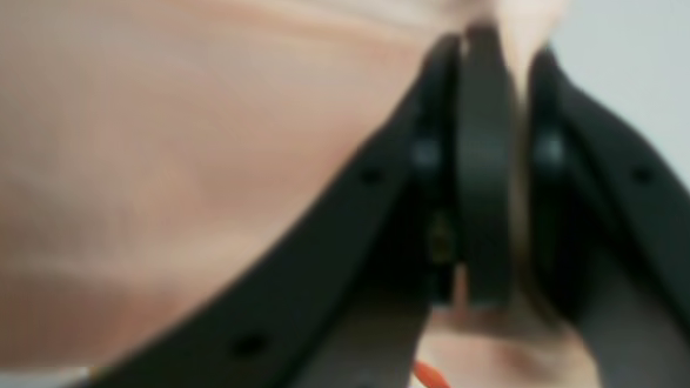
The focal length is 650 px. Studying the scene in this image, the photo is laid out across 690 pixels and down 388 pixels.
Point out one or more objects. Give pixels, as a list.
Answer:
- fabric (51,136)

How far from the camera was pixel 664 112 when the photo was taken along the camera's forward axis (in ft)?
1.309

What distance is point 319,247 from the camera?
0.076m

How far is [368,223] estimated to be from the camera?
0.078 m

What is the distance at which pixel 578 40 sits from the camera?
429mm

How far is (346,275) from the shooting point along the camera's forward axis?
0.233ft

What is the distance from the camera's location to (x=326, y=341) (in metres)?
0.066

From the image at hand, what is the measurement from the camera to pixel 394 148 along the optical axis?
0.297ft
